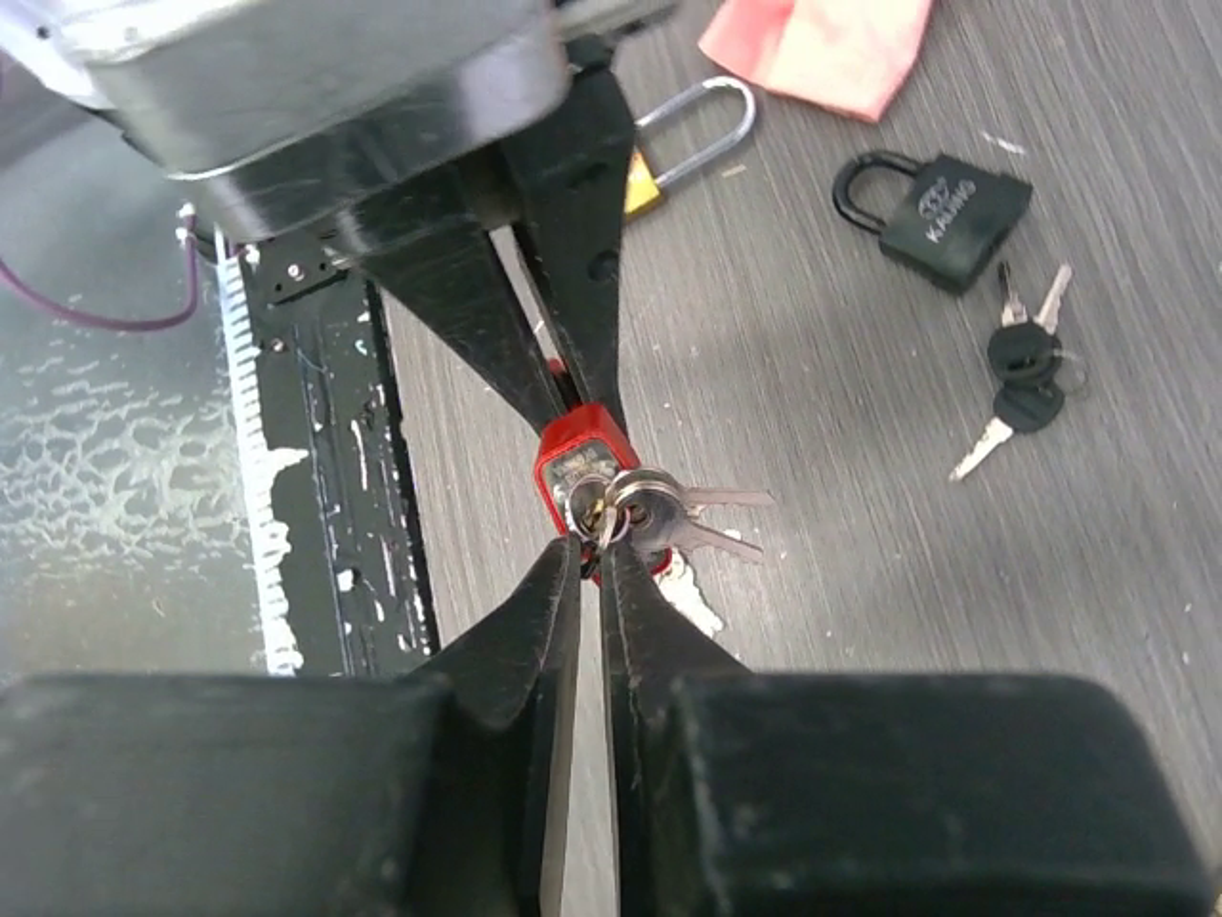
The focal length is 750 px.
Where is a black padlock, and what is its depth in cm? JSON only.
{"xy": [961, 209], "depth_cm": 35.2}
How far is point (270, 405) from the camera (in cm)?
52.9
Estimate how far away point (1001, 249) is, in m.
0.369
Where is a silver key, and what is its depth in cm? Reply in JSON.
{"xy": [663, 507], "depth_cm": 14.6}
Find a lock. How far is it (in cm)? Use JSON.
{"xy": [646, 190], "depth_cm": 42.8}
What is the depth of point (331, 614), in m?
0.489
